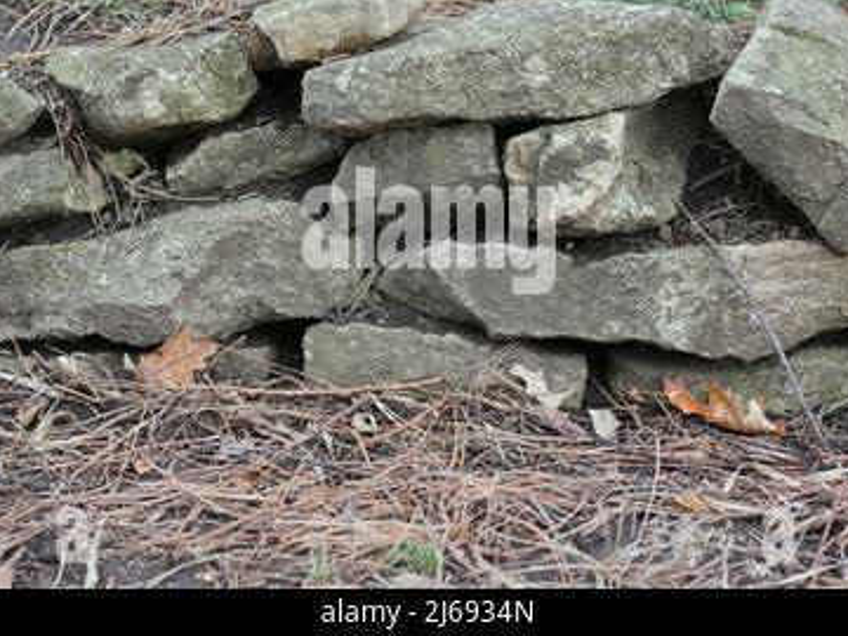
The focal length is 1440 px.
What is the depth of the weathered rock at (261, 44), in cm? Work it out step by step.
Opposite edges: (251, 23), (266, 71)
Real size ≈ 10.5 cm
Size in pixels = √((266 − 251)² + (71 − 23)²) = 50 px
Depth = focal length × real size / size in pixels = 1440 × 10.5 / 50 = 302.4 cm
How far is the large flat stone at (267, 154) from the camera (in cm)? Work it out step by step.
Opposite edges: (164, 180), (343, 137)
Real size ≈ 38.7 cm
Size in pixels = √((343 − 164)² + (180 − 137)²) = 184 px
Depth = focal length × real size / size in pixels = 1440 × 38.7 / 184 = 302.9 cm
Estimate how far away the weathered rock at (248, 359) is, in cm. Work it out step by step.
Opposite edges: (210, 359), (278, 359)
Real size ≈ 14.4 cm
Size in pixels = 278 − 210 = 68 px
Depth = focal length × real size / size in pixels = 1440 × 14.4 / 68 = 304.9 cm
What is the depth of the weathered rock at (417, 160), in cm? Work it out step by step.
Opposite edges: (335, 175), (499, 160)
Real size ≈ 33.4 cm
Size in pixels = √((499 − 335)² + (175 − 160)²) = 165 px
Depth = focal length × real size / size in pixels = 1440 × 33.4 / 165 = 291.5 cm
